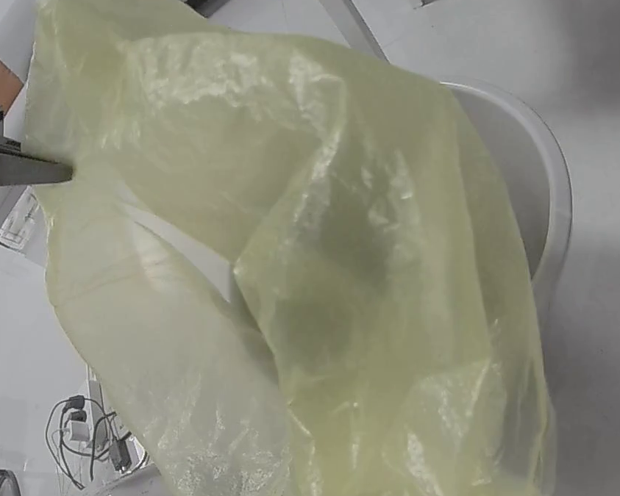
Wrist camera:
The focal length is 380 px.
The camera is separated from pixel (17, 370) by 53.6 inches.
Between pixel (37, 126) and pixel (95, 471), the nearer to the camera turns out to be pixel (37, 126).
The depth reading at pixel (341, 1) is 15.3 inches.
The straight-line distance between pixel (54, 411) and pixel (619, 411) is 51.4 inches.
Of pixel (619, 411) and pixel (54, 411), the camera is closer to pixel (619, 411).
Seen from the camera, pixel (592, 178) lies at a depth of 14.7 inches.
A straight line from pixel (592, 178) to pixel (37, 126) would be 20.2 inches long.
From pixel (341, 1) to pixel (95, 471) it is 37.5 inches.
